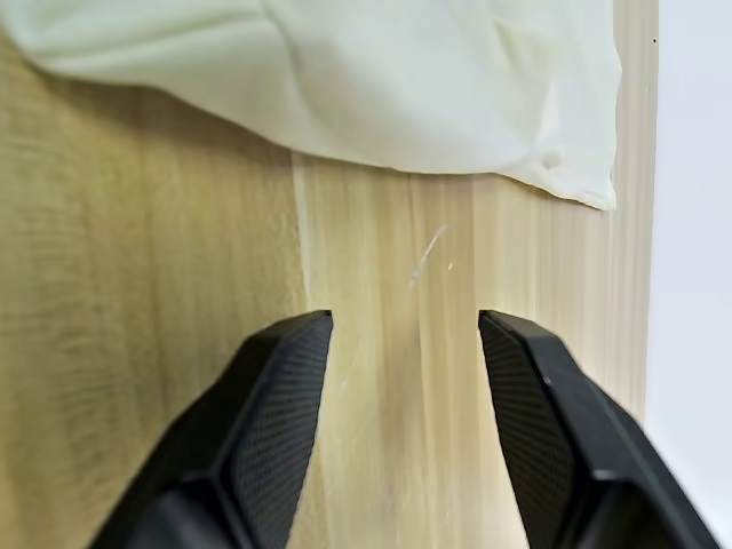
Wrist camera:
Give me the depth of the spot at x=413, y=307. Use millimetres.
143 millimetres
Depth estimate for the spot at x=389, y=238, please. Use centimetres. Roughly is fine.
13 centimetres
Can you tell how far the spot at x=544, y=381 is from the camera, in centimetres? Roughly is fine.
6 centimetres
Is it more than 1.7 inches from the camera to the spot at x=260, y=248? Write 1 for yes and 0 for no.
1
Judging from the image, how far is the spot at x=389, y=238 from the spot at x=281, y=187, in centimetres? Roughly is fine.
5 centimetres
